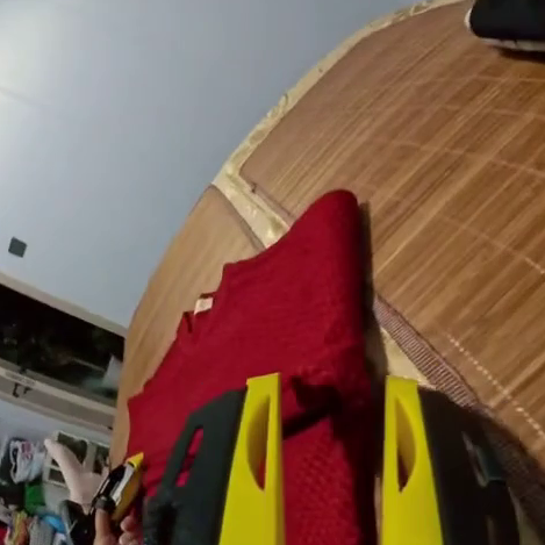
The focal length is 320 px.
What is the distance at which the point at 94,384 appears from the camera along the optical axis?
10.520 feet

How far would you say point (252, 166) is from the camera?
0.924m

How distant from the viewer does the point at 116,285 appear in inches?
73.10

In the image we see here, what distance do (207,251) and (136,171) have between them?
856 mm

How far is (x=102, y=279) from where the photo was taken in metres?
1.819

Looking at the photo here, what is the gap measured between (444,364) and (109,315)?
2186 millimetres

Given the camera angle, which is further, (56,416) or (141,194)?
(56,416)

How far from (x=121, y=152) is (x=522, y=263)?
1.528m

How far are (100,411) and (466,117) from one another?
2.097m

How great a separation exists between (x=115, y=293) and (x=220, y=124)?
1153 millimetres

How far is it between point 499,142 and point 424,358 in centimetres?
19.4

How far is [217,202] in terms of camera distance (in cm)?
105.9

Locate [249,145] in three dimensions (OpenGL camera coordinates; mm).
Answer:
(-93, 458, -1179)

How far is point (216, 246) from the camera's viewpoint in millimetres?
736

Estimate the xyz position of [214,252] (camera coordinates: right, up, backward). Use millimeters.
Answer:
(-127, 47, -730)

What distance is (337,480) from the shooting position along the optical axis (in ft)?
0.477

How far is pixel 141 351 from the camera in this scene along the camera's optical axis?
38.15 inches

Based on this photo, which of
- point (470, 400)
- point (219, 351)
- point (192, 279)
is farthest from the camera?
point (192, 279)

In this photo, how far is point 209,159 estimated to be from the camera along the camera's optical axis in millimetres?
1365

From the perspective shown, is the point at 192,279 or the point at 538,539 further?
the point at 192,279

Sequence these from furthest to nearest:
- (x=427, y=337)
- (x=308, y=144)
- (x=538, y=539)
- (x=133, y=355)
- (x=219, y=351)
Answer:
(x=133, y=355) → (x=308, y=144) → (x=219, y=351) → (x=427, y=337) → (x=538, y=539)

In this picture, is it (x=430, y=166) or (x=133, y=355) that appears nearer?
(x=430, y=166)

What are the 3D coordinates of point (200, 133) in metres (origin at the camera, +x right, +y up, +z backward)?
(-0.297, 0.572, -1.308)
